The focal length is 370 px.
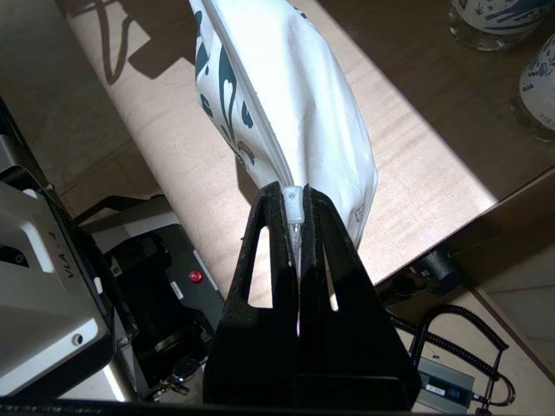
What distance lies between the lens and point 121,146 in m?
1.248

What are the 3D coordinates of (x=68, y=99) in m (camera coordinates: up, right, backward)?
(0.398, -0.766, -1.333)

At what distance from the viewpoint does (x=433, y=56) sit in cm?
31.7

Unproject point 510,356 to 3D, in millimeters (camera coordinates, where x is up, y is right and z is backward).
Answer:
(-365, 572, -938)

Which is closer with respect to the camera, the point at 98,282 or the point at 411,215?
the point at 411,215

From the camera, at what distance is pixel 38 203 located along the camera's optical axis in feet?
1.378

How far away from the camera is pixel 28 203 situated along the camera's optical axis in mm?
395

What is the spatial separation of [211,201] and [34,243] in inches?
8.38

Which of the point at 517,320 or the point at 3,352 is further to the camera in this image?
the point at 517,320

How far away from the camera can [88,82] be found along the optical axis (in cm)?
134.6

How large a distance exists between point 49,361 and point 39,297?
0.342 ft

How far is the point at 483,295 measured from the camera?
953 millimetres

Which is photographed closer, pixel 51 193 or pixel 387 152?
pixel 387 152

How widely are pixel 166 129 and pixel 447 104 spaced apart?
0.234 meters

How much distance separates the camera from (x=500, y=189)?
0.283m

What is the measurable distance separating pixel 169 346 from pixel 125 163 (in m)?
0.665

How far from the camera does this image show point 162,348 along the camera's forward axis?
0.823 meters
